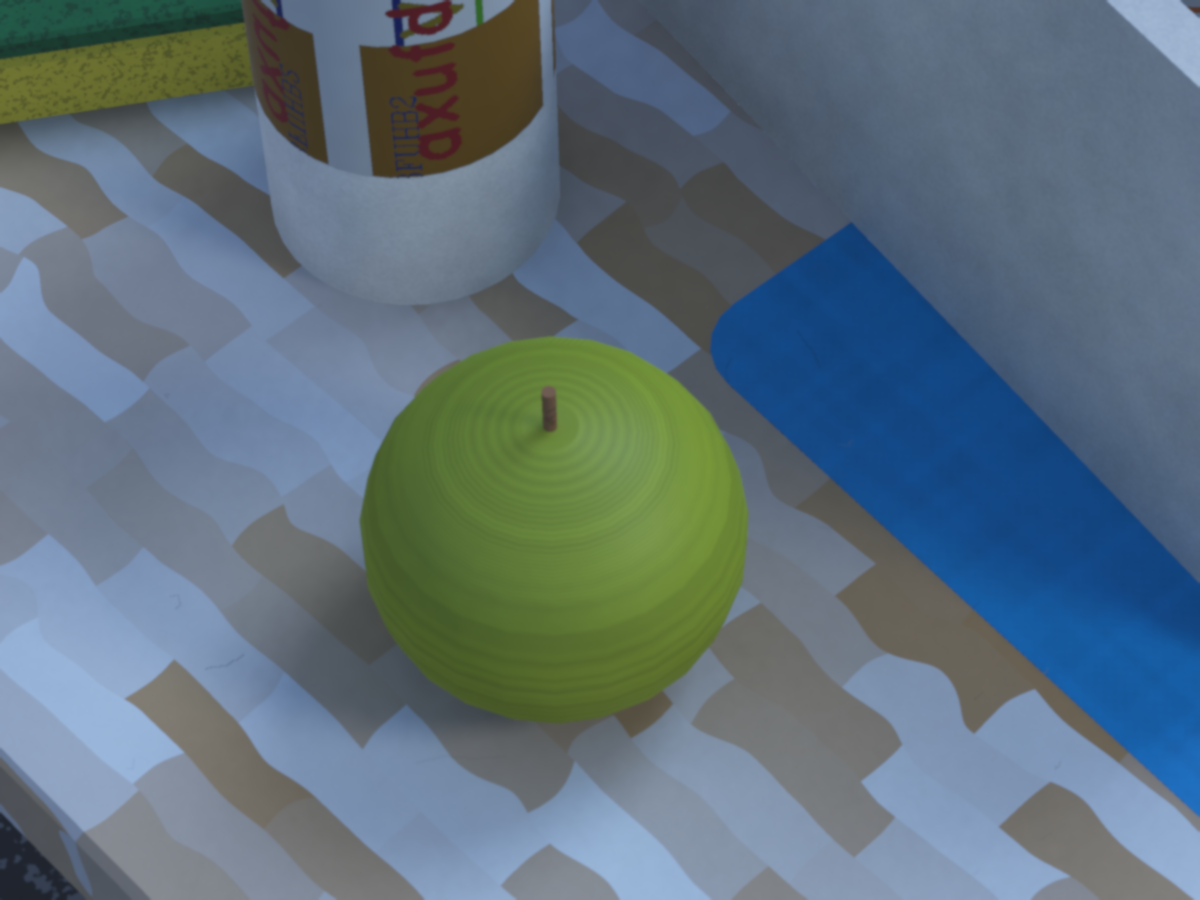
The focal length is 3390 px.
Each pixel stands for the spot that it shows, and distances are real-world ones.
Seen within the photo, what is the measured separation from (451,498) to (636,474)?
0.03 meters

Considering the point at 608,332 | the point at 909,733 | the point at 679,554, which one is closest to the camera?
the point at 679,554

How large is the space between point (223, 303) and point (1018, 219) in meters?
0.16

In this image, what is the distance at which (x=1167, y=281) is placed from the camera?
0.60 metres

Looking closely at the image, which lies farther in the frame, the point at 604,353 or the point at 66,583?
the point at 66,583

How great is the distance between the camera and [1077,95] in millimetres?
593

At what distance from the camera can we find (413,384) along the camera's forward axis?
0.67 m

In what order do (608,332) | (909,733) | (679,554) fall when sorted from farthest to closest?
1. (608,332)
2. (909,733)
3. (679,554)

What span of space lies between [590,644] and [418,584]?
0.105ft

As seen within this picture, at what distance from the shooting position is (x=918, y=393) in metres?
0.67

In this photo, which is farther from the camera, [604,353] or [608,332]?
[608,332]

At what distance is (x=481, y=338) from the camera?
2.232 ft

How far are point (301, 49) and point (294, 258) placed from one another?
0.239 ft

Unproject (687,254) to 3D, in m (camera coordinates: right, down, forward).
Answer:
(0.018, -0.040, 0.692)

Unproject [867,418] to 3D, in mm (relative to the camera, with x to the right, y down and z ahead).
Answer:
(53, -6, 667)

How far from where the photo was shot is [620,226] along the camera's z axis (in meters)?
0.70

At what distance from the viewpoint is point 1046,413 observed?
664 millimetres

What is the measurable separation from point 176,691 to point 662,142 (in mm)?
162

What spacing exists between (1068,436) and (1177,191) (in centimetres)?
9.1

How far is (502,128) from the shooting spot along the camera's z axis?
0.65 meters

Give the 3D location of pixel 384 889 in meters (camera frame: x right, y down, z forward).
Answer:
(-0.039, 0.079, 0.609)

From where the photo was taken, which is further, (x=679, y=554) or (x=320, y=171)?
(x=320, y=171)

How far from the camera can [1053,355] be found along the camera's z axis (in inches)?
25.55
